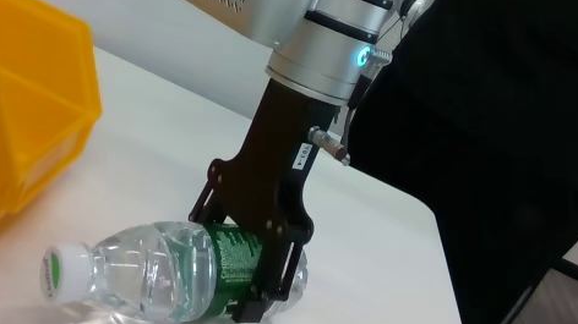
The actual length of the green-labelled bottle is close to 13.0cm.
The green-labelled bottle has a width of 5.6cm.
The white table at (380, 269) lies at roughly 64.7cm from the camera.
The distance between the camera and the green-labelled bottle comes out to 44.1cm.
The real-world distance between the green-labelled bottle at (162, 274) and the white table is approximately 27.3cm.
